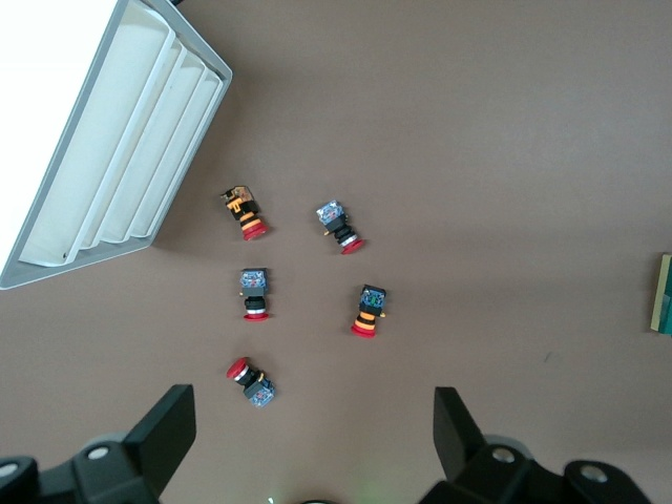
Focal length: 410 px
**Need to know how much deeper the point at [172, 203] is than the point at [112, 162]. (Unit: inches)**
Approximately 8.7 inches.

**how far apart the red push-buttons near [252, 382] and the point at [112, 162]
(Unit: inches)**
Approximately 15.2 inches.

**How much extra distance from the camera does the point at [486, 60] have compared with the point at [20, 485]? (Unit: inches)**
Approximately 19.0 inches.

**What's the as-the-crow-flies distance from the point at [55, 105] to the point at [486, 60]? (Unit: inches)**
Approximately 20.9 inches.

